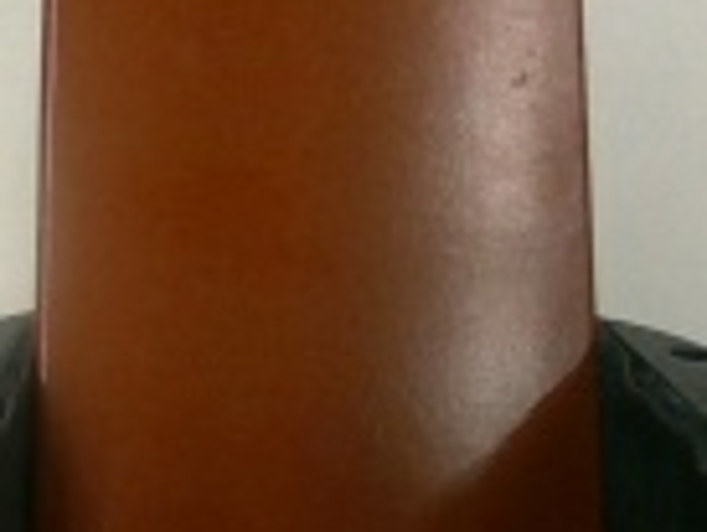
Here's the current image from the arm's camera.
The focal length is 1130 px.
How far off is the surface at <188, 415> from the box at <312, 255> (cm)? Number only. 1.5
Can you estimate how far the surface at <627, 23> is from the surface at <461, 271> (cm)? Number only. 10.5
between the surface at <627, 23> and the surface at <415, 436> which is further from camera surface at <627, 23>
